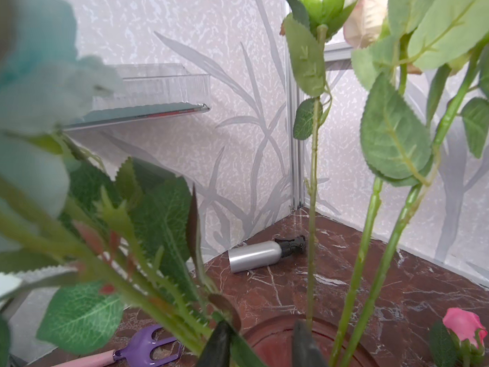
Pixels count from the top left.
Query: If you pan a magnifier downward starting at the photo's top edge, which of the silver spray bottle at 258,254 or the purple hand fork at 133,351 does it pass over first?
Result: the silver spray bottle
Query: Picture this frame reflected across its vertical center line. On which side of the purple hand fork at 133,351, left or right, does the silver spray bottle at 258,254 land?
Result: left
Query: An arrow drawn on the photo from the purple hand fork at 133,351 to the silver spray bottle at 258,254 points which way horizontally, left or right?
Result: right
